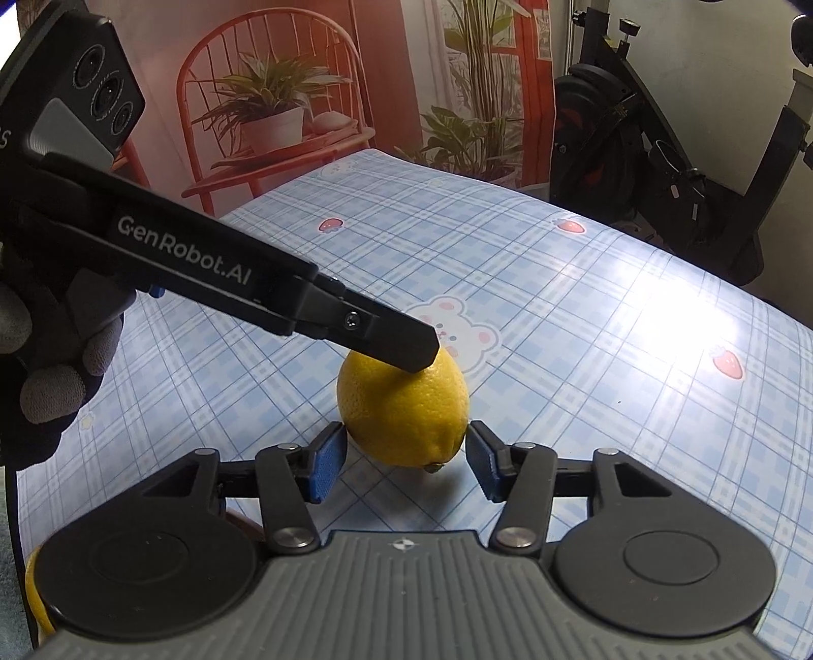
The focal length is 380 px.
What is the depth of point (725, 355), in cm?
17.8
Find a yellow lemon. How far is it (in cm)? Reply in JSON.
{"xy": [407, 420], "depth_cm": 12.0}
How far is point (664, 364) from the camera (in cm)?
18.5
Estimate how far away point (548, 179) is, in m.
0.99
